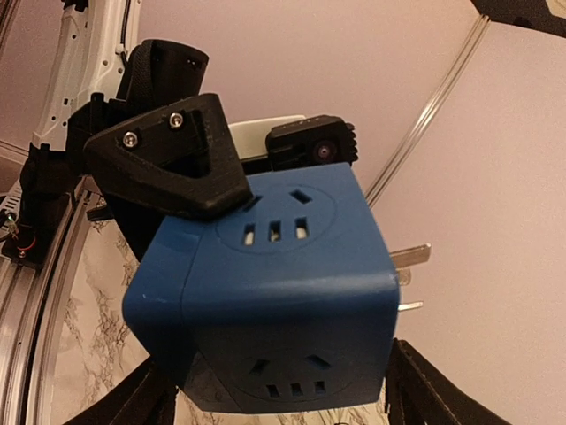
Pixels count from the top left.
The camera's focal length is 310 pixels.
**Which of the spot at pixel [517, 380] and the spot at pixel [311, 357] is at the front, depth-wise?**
The spot at pixel [311, 357]

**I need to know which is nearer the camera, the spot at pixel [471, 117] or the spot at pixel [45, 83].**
The spot at pixel [45, 83]

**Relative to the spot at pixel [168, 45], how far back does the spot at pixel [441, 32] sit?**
19.8 inches

